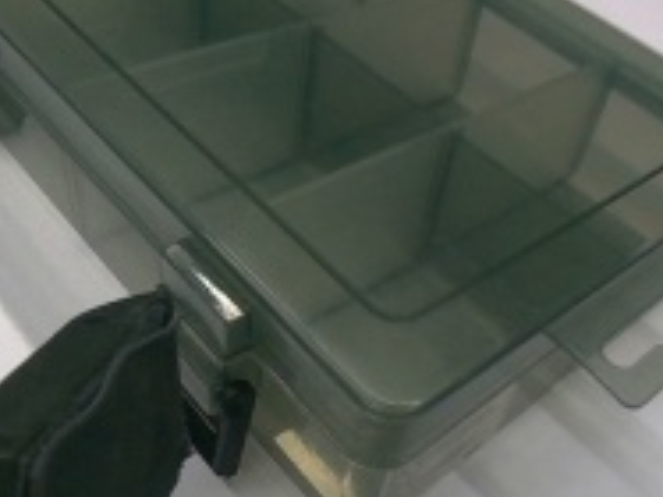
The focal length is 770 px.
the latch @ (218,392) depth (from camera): 131 millimetres
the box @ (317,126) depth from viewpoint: 208 millimetres
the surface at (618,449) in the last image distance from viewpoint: 161 millimetres
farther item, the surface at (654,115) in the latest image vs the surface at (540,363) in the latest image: the surface at (654,115) in the latest image
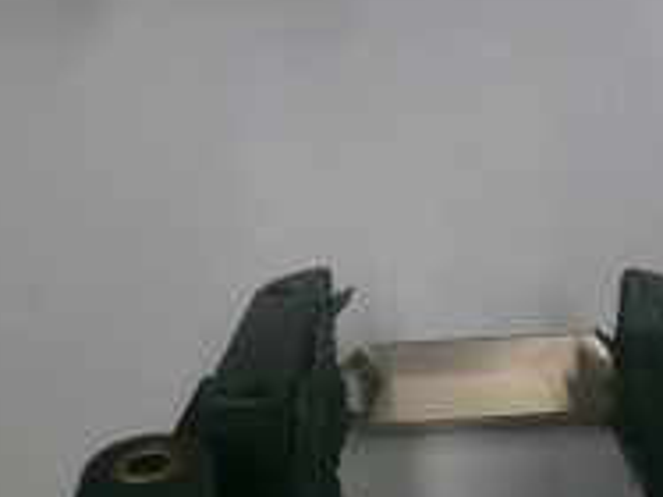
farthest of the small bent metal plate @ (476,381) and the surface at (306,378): the small bent metal plate @ (476,381)
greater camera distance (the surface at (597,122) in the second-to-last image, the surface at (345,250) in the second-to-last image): the surface at (597,122) in the second-to-last image
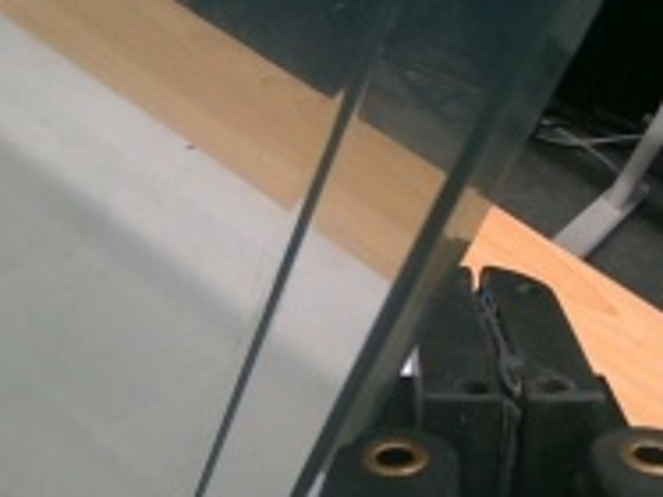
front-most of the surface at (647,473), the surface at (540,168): the surface at (647,473)
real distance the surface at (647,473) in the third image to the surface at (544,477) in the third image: 14 millimetres
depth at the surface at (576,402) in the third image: 76 millimetres
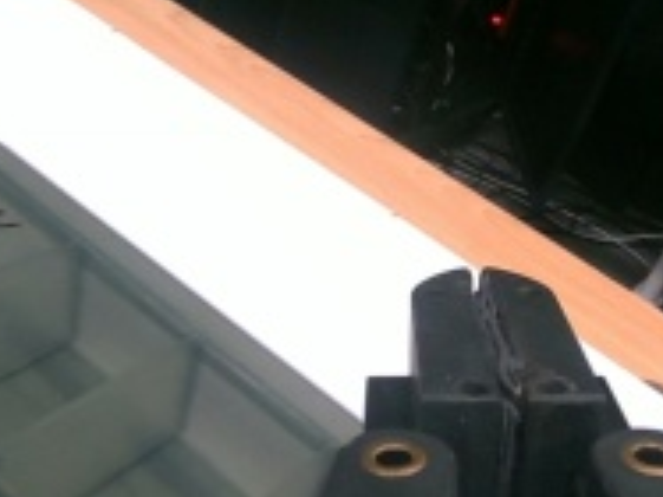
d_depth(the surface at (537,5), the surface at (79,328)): 1574 millimetres
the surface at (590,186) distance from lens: 1929 millimetres
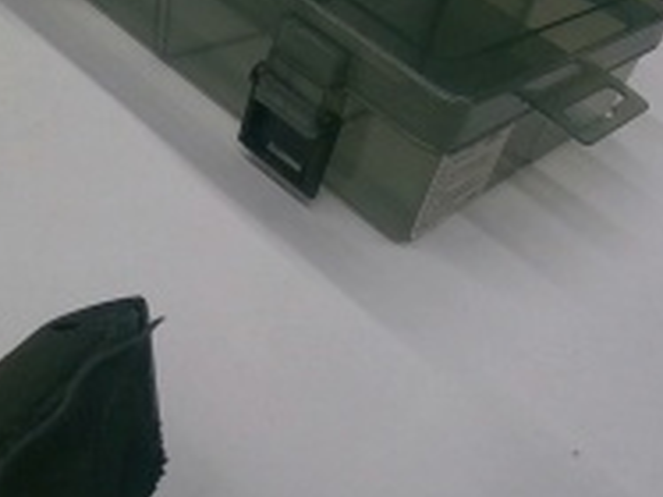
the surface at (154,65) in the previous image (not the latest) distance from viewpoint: 428 millimetres
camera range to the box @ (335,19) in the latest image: 185 millimetres
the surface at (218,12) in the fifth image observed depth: 211 millimetres
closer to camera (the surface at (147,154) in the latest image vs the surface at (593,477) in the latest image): the surface at (593,477) in the latest image
